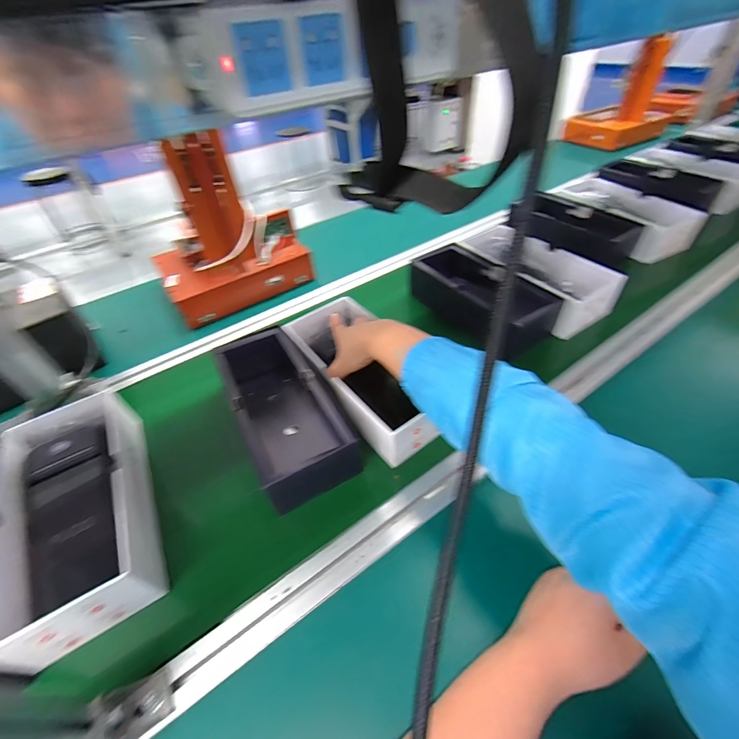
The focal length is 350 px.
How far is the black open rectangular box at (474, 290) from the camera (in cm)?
63.4
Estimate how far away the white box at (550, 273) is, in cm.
65.5
